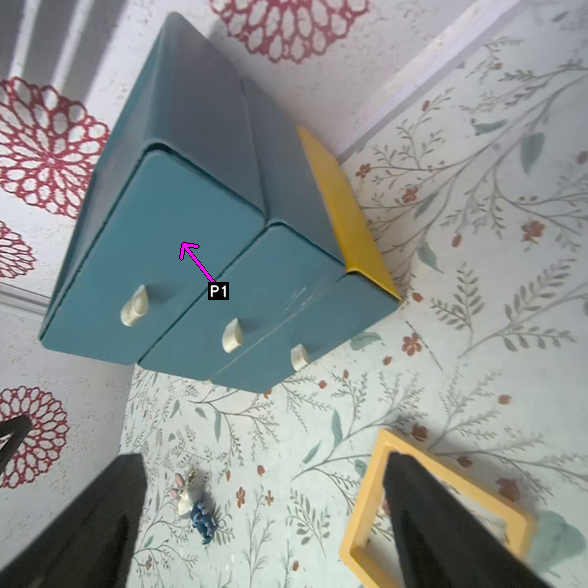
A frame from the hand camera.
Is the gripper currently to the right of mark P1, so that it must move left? yes
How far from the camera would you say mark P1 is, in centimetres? 19.8 centimetres
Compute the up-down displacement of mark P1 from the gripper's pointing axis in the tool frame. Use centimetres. up: 2.1 centimetres
